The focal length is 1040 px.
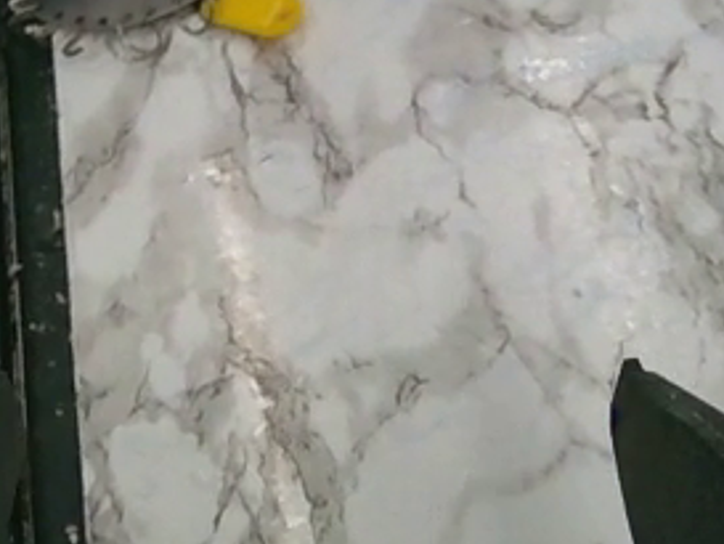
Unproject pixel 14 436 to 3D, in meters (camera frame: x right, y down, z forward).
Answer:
(-0.050, 0.024, 0.150)

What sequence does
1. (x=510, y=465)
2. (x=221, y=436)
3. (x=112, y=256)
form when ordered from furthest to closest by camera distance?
(x=112, y=256), (x=221, y=436), (x=510, y=465)

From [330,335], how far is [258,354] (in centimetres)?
2.7

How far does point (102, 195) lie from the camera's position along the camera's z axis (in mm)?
416

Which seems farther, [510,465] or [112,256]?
[112,256]

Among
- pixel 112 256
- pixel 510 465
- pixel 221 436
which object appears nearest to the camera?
pixel 510 465

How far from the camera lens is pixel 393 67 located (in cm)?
40.8

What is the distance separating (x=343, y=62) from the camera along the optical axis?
0.41 metres

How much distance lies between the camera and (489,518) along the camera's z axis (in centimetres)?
34.0

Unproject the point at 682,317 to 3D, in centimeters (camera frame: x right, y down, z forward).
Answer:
(10.7, 1.5, 35.0)

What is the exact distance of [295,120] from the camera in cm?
40.9

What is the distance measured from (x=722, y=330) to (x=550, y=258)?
6.2cm

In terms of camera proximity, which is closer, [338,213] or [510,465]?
[510,465]

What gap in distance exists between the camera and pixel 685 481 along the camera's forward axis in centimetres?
12.0

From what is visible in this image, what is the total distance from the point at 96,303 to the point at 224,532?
0.338 feet

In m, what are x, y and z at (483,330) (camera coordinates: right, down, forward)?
(0.042, 0.020, 0.363)

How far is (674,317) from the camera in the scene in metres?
0.35

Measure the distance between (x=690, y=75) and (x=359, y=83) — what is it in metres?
0.12

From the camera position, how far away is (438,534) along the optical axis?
0.34 meters

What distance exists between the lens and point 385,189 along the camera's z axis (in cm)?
39.0

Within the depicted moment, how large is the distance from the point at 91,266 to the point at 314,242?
9.0 cm
